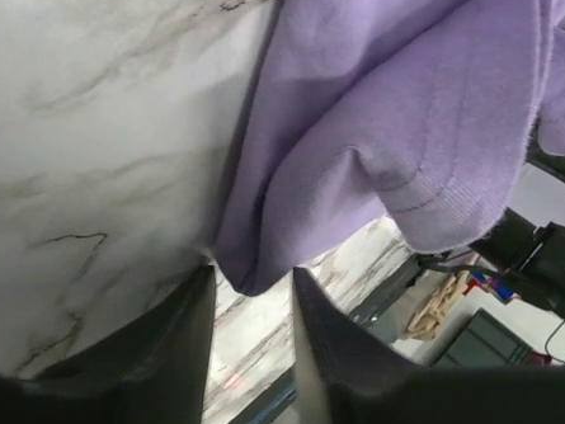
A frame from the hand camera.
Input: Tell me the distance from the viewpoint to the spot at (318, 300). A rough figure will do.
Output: 11 centimeters.
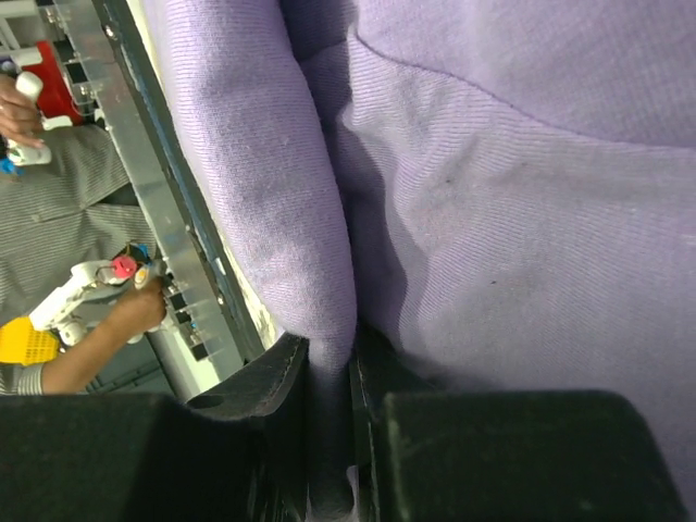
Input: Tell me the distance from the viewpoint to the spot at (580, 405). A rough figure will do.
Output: 3 centimeters.
